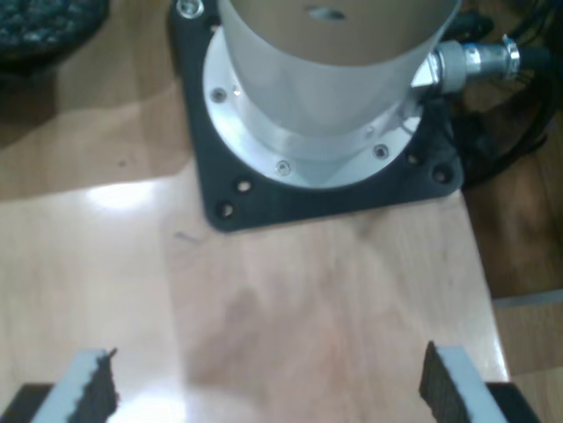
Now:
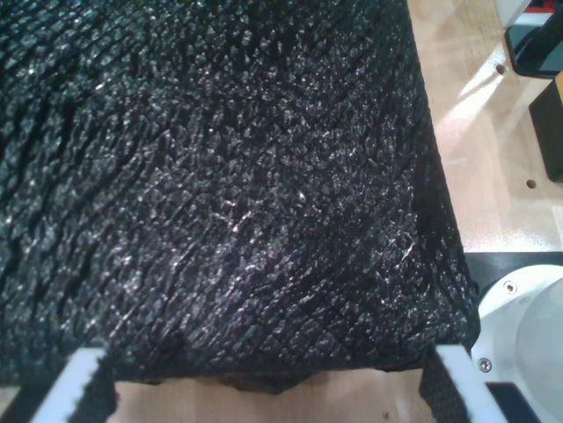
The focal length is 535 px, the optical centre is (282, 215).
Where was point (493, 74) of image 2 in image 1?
out of view
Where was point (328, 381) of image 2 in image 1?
[58, 139]
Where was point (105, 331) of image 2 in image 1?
out of view
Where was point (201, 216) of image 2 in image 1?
out of view
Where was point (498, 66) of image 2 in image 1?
out of view
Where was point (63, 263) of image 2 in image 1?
out of view
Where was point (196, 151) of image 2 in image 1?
out of view
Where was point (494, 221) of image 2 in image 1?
out of view
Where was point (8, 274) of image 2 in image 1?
out of view
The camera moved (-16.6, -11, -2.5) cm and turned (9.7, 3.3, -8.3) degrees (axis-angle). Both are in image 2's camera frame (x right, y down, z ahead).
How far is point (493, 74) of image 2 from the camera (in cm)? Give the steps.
Match in image 1: out of view, so can't triangulate
Depth ≈ 42.3 cm
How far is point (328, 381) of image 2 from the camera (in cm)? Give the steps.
Match in image 1: (58, 139)
Lens distortion: small
Corrected for the turn = (58, 139) rotated by (-9.7, -3.3, 8.3) degrees = (32, 195)
Disparity in x = 32 − 328 = -296 px
Pixels from centre = 32 − 282 = -250 px
Depth = (focal length × move right − pixels from centre × move ahead) / disparity = (535 × (-16.6) − (-250) × (-2.5)) / (-296) = (-8881 − 625) / (-296) = -9506 / (-296) = 32.1 cm
